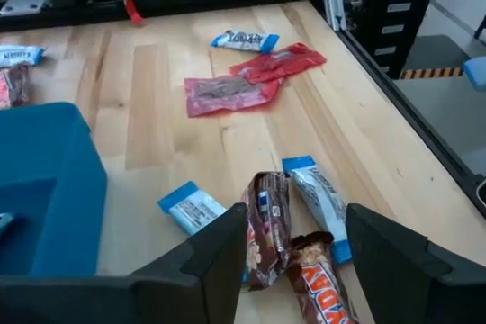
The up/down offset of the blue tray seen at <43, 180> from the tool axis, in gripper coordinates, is 40 mm down.
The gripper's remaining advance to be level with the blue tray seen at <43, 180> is 127 mm.
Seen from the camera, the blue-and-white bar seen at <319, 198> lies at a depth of 209 mm.
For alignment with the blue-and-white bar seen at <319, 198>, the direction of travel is right.
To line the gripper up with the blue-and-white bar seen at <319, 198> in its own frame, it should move 24 mm right and 39 mm down.
